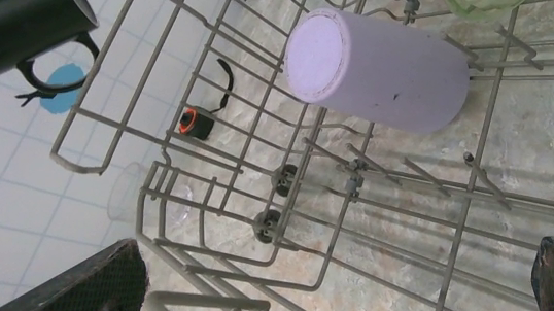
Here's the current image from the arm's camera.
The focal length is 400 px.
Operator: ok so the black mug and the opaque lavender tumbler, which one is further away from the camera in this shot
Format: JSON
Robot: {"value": "black mug"}
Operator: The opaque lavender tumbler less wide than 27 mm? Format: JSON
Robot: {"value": false}
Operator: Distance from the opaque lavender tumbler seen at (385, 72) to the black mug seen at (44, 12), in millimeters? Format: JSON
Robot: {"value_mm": 286}
